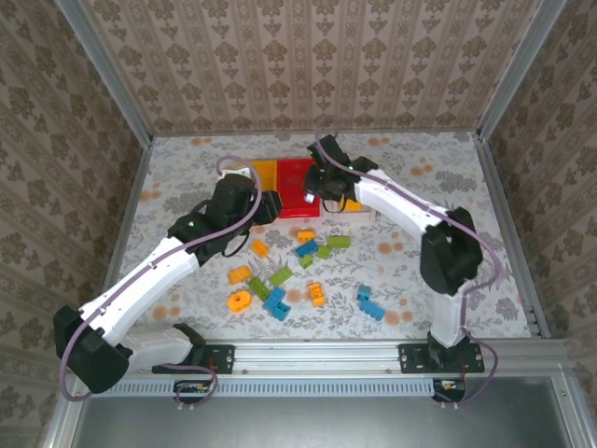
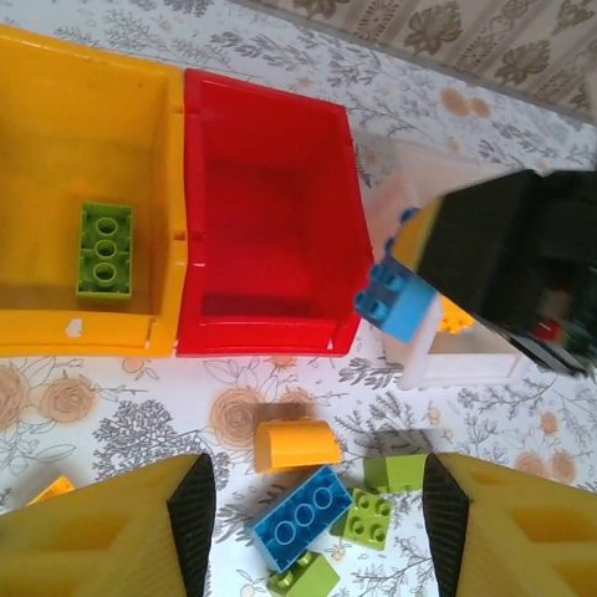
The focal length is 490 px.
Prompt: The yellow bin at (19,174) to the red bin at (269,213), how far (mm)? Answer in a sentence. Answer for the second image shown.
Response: Taking depth into account, the yellow bin at (19,174) and the red bin at (269,213) are 176 millimeters apart.

